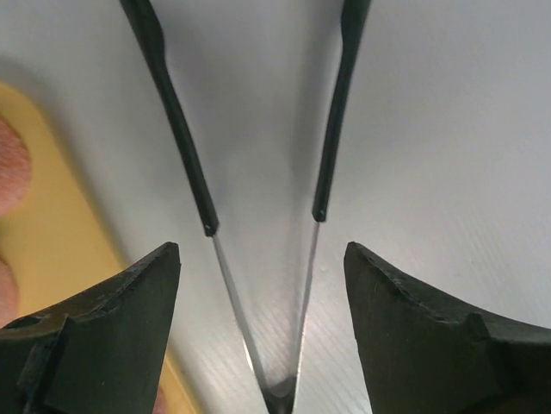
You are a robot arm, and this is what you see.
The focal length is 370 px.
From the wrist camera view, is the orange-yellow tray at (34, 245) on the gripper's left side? Yes.
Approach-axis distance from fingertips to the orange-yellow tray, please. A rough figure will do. Roughly 1 inch.
